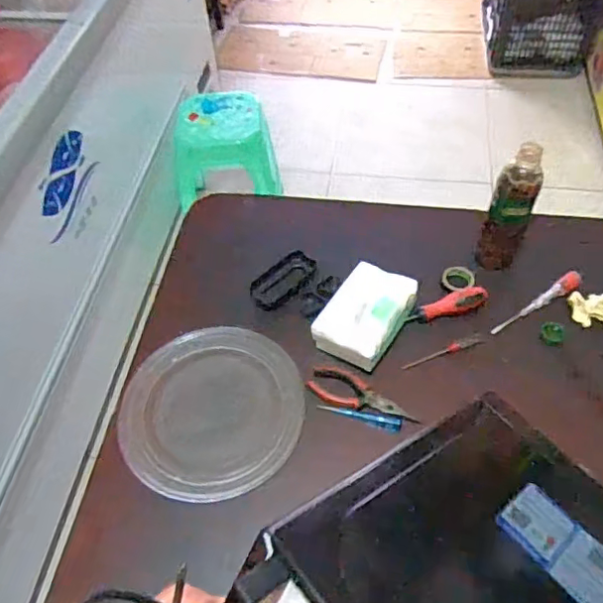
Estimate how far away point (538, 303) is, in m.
0.83
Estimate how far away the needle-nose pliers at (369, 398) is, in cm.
76.9
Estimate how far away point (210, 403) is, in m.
0.75
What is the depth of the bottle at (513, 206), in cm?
81.2
